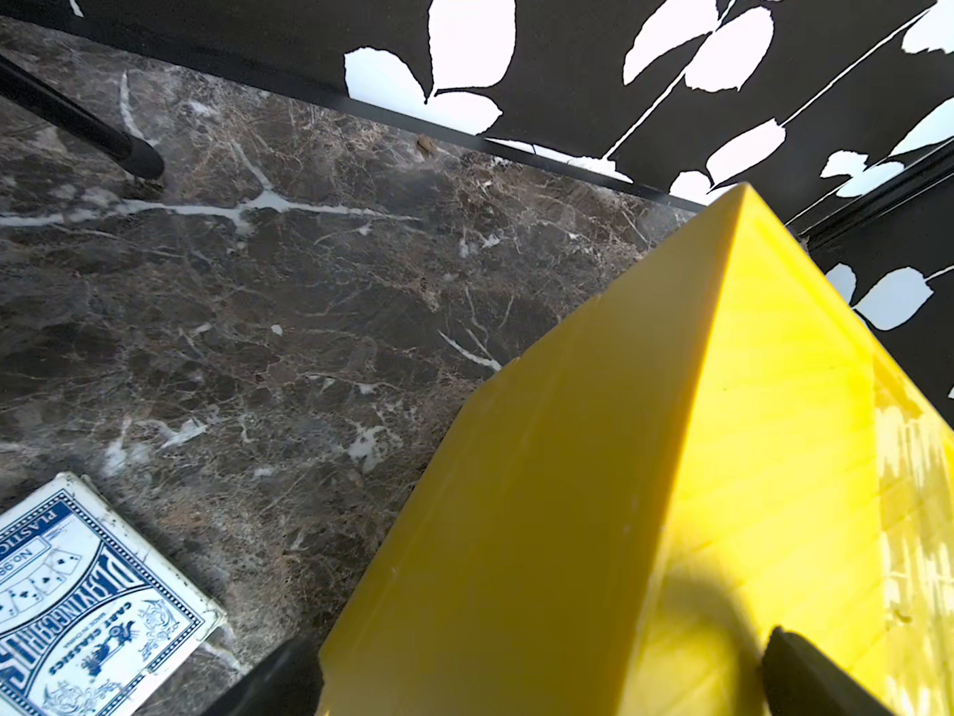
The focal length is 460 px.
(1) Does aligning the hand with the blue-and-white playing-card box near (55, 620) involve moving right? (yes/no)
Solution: No
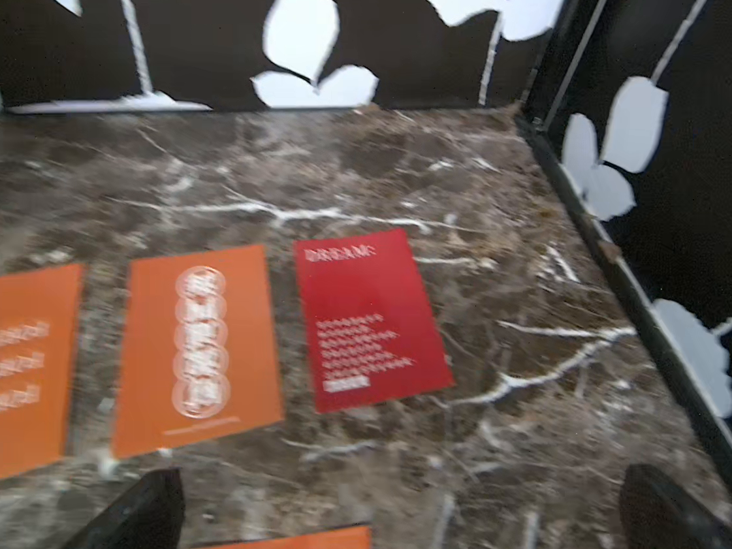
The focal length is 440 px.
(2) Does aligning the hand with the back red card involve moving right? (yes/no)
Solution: No
